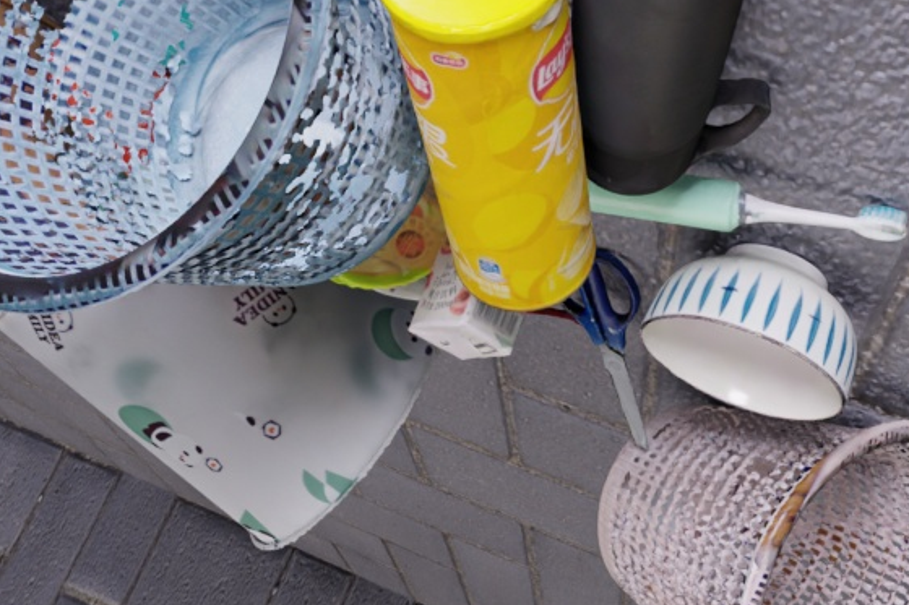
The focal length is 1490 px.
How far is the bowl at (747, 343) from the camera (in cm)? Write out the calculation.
Edge pixels: (640, 333), (855, 333)
Physical size ~ 11.9 cm
Size in pixels = 855 - 640 = 215 px
Depth = focal length * physical size / size in pixels = 1490 * 11.9 / 215 = 82.5 cm
